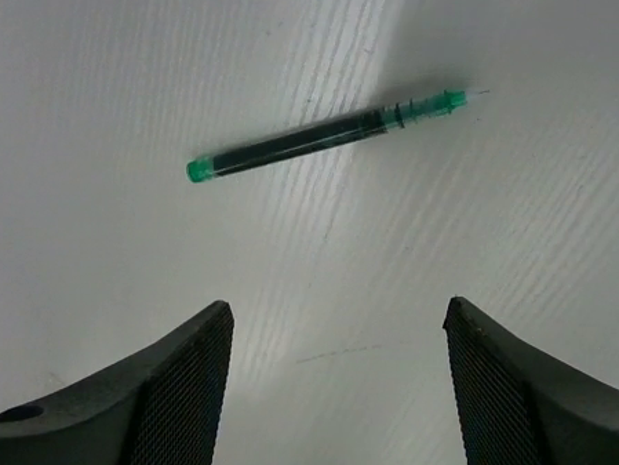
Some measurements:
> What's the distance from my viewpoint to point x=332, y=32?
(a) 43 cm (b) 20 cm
(b) 20 cm
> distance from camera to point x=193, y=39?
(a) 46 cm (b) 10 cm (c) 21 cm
(c) 21 cm
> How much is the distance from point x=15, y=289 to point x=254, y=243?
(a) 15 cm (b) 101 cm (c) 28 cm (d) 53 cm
(a) 15 cm
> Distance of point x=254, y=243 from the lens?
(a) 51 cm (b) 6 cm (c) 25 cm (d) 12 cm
(c) 25 cm
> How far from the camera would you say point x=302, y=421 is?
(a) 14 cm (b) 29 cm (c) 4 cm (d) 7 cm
(b) 29 cm
